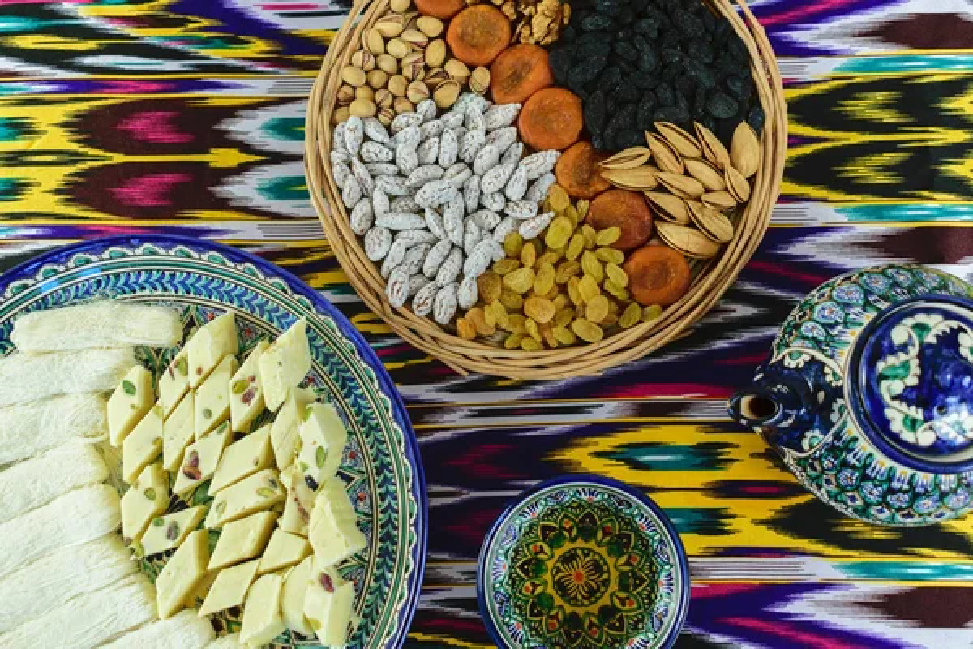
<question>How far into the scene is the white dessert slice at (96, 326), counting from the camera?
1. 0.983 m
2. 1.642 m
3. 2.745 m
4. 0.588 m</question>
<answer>4</answer>
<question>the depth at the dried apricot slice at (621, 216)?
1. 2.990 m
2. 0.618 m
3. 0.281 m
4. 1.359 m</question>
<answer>2</answer>
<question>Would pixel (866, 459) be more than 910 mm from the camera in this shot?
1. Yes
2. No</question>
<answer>2</answer>
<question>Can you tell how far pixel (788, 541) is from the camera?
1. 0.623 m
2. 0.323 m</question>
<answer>1</answer>
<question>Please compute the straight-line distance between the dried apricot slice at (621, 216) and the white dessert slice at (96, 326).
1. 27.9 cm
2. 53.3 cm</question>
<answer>1</answer>
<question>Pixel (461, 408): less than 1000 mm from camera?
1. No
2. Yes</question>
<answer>2</answer>
